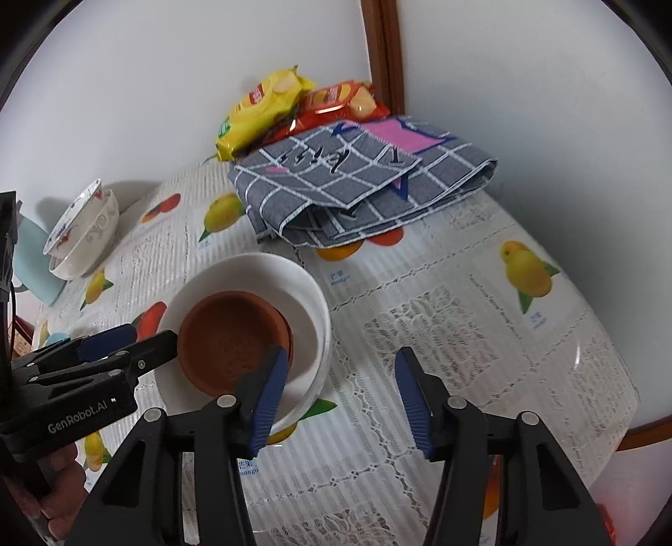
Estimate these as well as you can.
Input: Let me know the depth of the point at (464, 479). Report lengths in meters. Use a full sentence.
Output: The point at (464, 479) lies at roughly 0.043 m from the camera.
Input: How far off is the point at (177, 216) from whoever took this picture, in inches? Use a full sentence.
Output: The distance between the lens and the point at (177, 216) is 12.4 in.
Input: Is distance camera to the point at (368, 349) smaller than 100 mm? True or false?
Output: False
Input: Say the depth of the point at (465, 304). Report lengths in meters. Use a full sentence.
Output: Relative to the camera, the point at (465, 304) sits at a depth of 0.186 m.
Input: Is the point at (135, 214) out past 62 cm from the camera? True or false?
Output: False
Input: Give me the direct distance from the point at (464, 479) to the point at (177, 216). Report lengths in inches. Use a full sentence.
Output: The point at (464, 479) and the point at (177, 216) sit about 16.1 in from each other.
